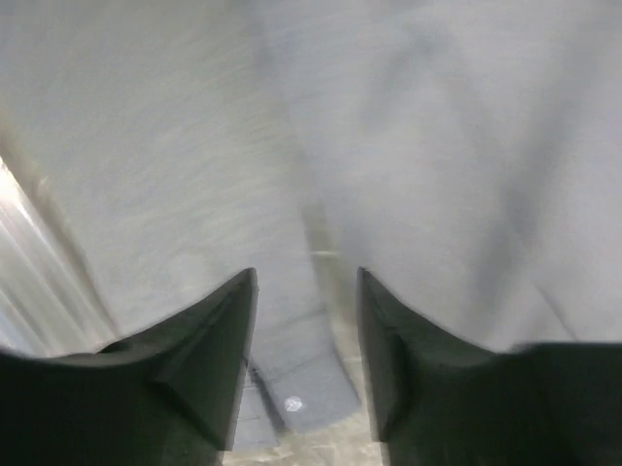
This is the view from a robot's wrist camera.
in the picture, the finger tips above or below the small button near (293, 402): Above.
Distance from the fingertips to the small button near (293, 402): 15.5 centimetres.
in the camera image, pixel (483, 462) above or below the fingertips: Below.
